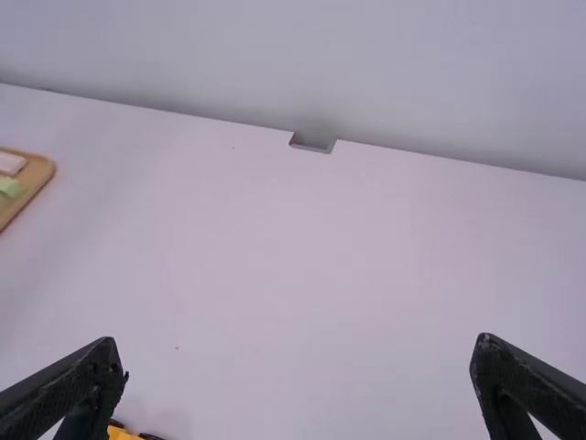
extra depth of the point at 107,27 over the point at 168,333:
156 millimeters.
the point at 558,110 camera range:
401 millimeters.
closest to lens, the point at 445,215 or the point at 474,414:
The point at 474,414.
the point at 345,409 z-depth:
321 millimeters.
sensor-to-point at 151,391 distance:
349 millimeters.
